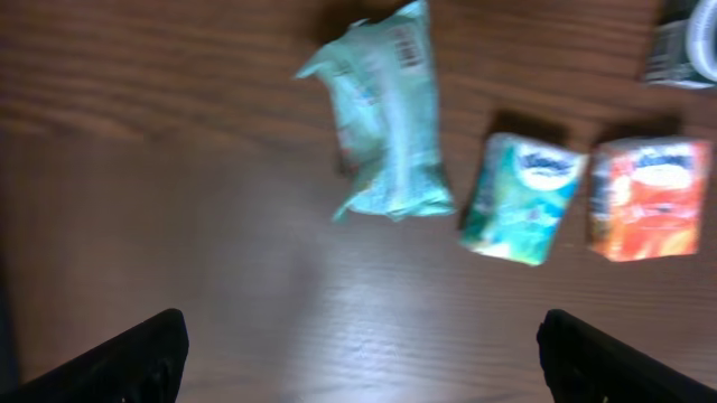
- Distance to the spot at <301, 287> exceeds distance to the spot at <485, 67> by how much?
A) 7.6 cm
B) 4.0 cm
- B
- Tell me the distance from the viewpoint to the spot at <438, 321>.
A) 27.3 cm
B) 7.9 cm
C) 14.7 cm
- A
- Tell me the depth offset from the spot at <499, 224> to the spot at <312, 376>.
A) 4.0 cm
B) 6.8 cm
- B
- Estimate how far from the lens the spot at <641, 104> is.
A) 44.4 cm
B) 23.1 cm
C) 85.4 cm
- B
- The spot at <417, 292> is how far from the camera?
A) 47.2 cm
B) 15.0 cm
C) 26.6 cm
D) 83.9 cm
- C
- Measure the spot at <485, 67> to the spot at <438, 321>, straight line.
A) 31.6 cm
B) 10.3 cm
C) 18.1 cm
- C
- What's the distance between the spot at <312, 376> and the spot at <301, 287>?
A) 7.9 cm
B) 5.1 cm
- A
